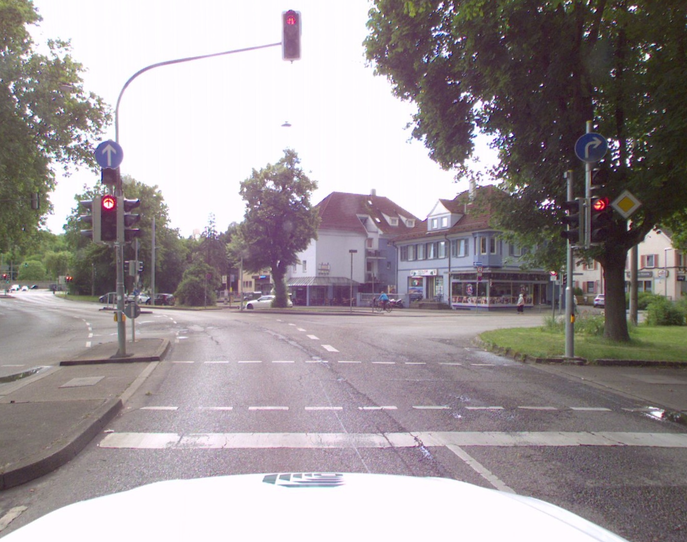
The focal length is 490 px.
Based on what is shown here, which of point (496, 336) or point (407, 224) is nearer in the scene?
point (496, 336)

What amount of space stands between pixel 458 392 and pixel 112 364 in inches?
265

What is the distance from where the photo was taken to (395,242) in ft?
183

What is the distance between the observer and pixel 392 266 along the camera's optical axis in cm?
6228

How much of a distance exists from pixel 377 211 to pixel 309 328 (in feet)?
152

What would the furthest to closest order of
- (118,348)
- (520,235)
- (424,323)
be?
1. (424,323)
2. (520,235)
3. (118,348)

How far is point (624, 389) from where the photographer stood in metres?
8.00

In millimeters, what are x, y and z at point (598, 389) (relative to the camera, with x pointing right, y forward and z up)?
(3923, 8109, -1839)

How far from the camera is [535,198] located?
1590 cm

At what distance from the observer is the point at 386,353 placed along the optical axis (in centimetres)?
1184

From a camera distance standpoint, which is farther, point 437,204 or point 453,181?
point 437,204

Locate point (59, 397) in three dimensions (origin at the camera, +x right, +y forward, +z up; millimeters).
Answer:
(-3977, 6481, -1740)

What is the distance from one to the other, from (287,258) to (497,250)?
18755 mm

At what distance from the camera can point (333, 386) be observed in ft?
25.5

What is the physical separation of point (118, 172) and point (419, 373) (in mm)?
7454

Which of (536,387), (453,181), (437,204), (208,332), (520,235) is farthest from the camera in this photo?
(437,204)

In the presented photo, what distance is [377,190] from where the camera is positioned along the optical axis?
223ft

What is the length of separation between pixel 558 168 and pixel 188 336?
11919 millimetres

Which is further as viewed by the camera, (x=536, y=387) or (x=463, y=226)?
(x=463, y=226)

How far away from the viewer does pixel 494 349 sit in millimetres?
13145

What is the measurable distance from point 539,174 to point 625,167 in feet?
8.46

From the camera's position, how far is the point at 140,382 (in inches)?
296

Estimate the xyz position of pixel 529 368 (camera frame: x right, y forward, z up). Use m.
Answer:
(3.64, 10.21, -1.93)
